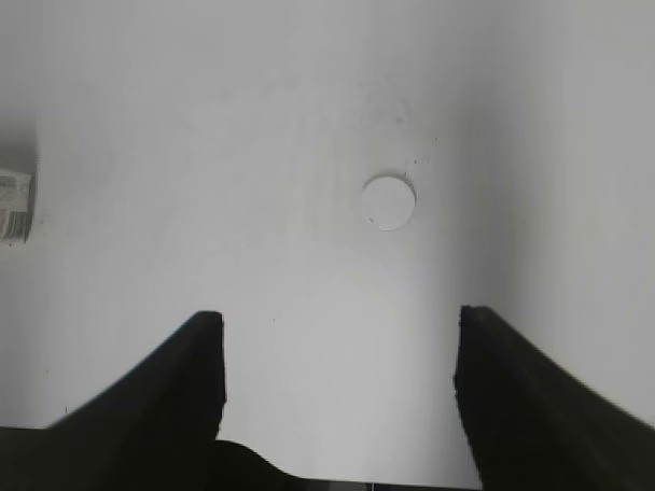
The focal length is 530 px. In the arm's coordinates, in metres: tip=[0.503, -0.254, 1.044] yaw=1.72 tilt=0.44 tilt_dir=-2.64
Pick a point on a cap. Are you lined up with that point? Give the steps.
Cap: pixel (388, 201)
Going straight down, the gripper lands at: (393, 269)
Offset right in the image: about -0.003 m
Offset up in the image: about 0.049 m
Image right, in the arm's axes = (cos(yaw), sin(yaw)) = (cos(1.72), sin(1.72)) = (-0.149, 0.989)
Image up, in the arm's axes = (-sin(yaw), cos(yaw)) = (-0.989, -0.149)
Move = offset right * image right + offset up * image up = -0.003 * (-0.149, 0.989) + 0.049 * (-0.989, -0.149) = (-0.048, -0.010) m
Goal = tip + move = (0.503, -0.254) + (-0.048, -0.010) = (0.455, -0.264) m
Length of the move = sqrt((-0.048)^2 + (-0.010)^2) = 0.049 m
Lined up (within 0.02 m)? 0.049 >= 0.02, so no
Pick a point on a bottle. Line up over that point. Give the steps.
Bottle: pixel (15, 207)
Going straight down, the gripper lands at: (393, 269)
Offset right in the image: about -0.273 m
Offset up in the image: about 0.046 m
Image right, in the arm's axes = (cos(yaw), sin(yaw)) = (cos(1.72), sin(1.72)) = (-0.149, 0.989)
Image up, in the arm's axes = (-sin(yaw), cos(yaw)) = (-0.989, -0.149)
Move = offset right * image right + offset up * image up = -0.273 * (-0.149, 0.989) + 0.046 * (-0.989, -0.149) = (-0.005, -0.277) m
Goal = tip + move = (0.503, -0.254) + (-0.005, -0.277) = (0.498, -0.531) m
Length of the move = sqrt((-0.005)^2 + (-0.277)^2) = 0.277 m
Already lined up (within 0.02 m)? 0.277 >= 0.02, so no
